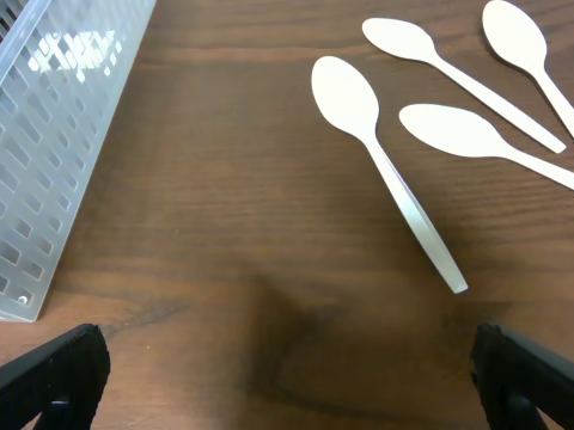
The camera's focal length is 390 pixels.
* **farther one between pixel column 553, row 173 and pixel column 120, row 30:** pixel column 120, row 30
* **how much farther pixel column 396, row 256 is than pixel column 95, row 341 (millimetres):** 111
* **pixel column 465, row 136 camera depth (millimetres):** 237
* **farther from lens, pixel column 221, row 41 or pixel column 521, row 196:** pixel column 221, row 41
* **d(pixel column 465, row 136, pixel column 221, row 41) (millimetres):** 193
